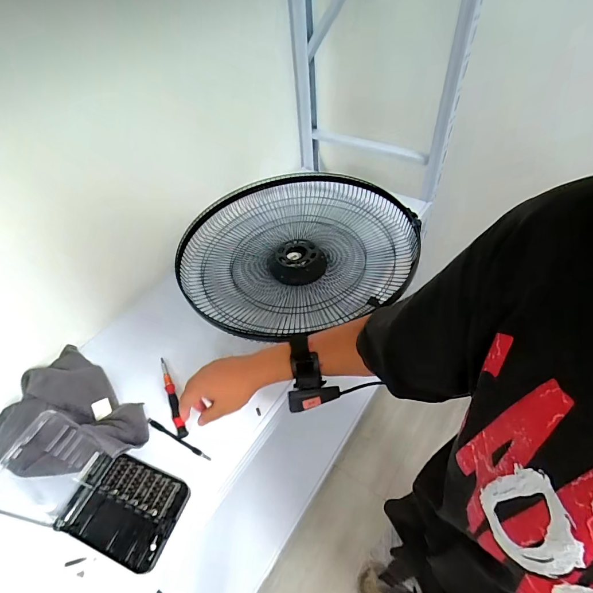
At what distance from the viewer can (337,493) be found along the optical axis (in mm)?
1330

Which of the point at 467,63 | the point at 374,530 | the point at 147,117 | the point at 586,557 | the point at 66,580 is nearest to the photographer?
the point at 586,557

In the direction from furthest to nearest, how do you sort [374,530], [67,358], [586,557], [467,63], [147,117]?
1. [374,530]
2. [147,117]
3. [467,63]
4. [67,358]
5. [586,557]

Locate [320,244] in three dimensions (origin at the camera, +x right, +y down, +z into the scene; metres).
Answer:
(0.054, -0.118, 0.795)

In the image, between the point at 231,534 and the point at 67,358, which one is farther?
the point at 231,534

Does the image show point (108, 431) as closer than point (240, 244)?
Yes

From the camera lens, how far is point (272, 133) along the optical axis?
3.338ft

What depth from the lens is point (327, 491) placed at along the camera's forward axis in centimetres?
132.7

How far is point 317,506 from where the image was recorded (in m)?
1.31

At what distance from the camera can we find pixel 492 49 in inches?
31.04

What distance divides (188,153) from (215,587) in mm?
1344

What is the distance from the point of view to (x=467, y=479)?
286 millimetres

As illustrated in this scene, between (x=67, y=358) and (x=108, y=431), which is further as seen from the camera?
(x=67, y=358)

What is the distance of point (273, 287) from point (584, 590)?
24.86 inches

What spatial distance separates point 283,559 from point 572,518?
1313mm

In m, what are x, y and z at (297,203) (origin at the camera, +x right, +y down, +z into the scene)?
(0.002, -0.238, 0.906)

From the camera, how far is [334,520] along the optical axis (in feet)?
4.28

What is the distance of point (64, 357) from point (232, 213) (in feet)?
1.55

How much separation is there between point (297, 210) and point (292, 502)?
103.7 centimetres

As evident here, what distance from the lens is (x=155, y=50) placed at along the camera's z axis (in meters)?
0.74

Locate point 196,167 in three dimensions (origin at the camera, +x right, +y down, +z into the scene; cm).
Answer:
(-33.2, -43.1, 117.4)

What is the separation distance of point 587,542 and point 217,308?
60.5 cm

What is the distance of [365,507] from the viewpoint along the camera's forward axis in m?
1.32
